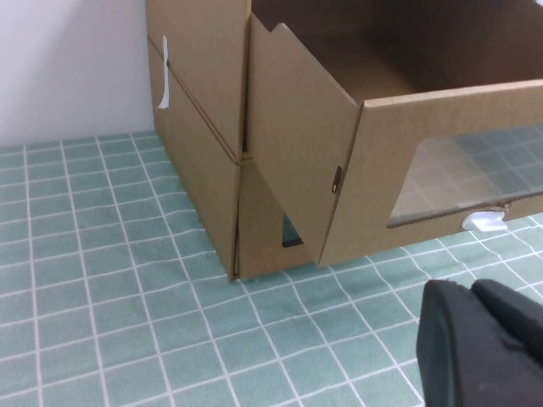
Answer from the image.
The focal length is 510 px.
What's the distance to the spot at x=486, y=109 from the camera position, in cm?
31.0 centimeters
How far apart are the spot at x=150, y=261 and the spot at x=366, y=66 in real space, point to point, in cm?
32.4 centimeters
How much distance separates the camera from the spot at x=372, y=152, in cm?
29.4 centimeters
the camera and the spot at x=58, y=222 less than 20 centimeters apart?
No
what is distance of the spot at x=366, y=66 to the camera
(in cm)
58.9 centimeters
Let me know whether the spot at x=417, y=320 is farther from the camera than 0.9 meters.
No
